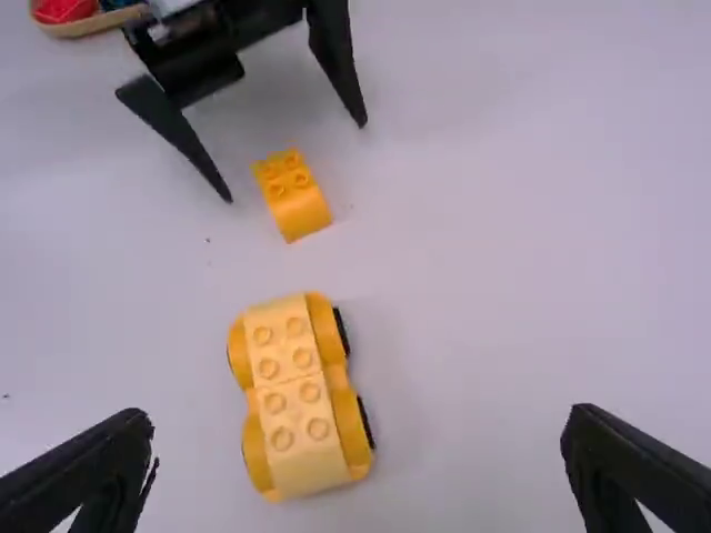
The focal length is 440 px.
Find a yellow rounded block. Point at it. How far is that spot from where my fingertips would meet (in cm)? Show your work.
Where the fingertips would meet: at (360, 431), depth ≈ 9.5 cm
Yellow rounded block: at (297, 204), depth ≈ 26.0 cm
Forward = object depth - fingertip depth = 26.0 - 9.5 = 16.5 cm
Right of the fingertips ≈ -3.6 cm
Down from the fingertips ≈ -7.5 cm
Total distance = √(forward² + right² + down²) = √(16.5² + (-3.6)² + (-7.5)²) = 18.5 cm
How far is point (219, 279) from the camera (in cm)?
26.6
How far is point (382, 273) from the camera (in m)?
0.260
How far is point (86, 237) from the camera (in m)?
0.285
